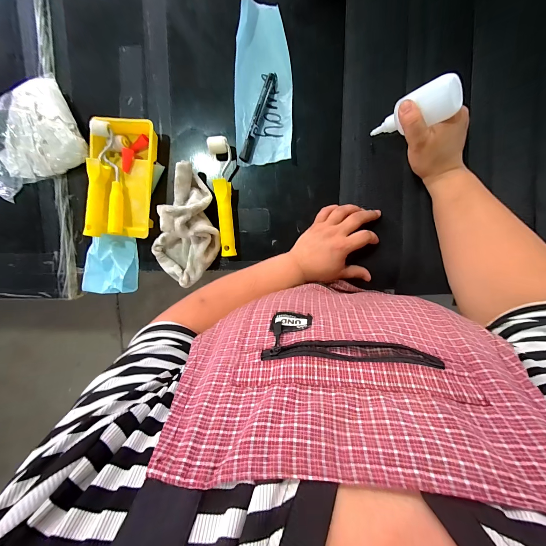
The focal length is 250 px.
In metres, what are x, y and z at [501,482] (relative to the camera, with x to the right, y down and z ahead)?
(0.118, 0.108, 0.129)

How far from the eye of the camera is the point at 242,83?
42.5 centimetres

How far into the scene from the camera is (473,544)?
0.118 metres

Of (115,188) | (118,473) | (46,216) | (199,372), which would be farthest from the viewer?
(46,216)

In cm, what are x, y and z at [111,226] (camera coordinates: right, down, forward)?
(-28.4, -8.1, 43.9)

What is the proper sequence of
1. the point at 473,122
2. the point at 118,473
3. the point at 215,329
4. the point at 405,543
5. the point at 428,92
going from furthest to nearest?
the point at 473,122, the point at 428,92, the point at 215,329, the point at 118,473, the point at 405,543

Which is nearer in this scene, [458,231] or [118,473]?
[118,473]

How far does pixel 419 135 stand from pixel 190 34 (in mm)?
428

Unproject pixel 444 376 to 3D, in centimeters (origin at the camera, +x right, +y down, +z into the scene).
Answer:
(12.2, 7.4, 17.8)

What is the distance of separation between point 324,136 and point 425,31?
210 millimetres

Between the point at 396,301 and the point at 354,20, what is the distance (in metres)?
0.456

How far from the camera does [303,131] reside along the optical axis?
0.425 meters

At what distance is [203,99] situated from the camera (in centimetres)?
45.3

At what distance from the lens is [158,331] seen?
0.291m

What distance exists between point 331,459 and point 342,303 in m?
0.148

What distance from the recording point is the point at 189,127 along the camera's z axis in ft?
1.501

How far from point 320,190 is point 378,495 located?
1.316 feet

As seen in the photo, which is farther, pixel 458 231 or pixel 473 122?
pixel 473 122

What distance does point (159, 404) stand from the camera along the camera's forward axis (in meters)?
0.180

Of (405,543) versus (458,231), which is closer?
(405,543)

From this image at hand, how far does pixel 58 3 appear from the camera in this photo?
1.498 feet

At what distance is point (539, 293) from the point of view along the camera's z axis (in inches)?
10.36

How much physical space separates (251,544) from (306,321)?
148 millimetres
